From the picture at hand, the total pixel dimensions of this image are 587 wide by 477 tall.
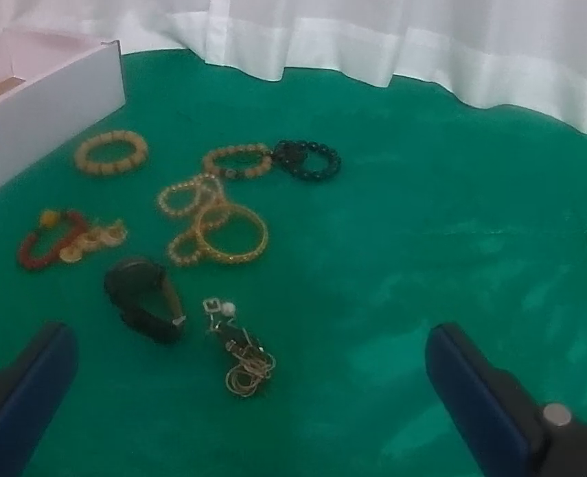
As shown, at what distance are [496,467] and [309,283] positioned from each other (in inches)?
11.08

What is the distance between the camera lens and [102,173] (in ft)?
1.407

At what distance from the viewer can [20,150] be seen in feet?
1.356

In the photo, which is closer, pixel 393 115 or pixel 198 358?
pixel 198 358

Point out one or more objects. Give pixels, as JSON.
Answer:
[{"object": "black watch", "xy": [148, 302]}, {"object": "tangled chain", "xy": [244, 357]}]

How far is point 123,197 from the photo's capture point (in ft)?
1.349

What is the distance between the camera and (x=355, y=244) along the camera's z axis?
38.7 centimetres

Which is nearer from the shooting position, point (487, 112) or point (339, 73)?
point (487, 112)

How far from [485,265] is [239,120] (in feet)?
1.155

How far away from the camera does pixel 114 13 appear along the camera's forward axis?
624 millimetres

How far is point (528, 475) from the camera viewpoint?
0.061 meters

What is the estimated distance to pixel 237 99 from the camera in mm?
576

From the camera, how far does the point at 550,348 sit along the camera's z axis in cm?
30.8

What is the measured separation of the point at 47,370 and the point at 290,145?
420mm

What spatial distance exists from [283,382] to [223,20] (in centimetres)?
57.4

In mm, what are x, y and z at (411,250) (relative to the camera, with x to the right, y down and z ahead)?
(111, 13, 384)

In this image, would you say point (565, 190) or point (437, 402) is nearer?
point (437, 402)

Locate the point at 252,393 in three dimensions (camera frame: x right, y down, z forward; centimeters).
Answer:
(-2.6, 10.7, 27.5)
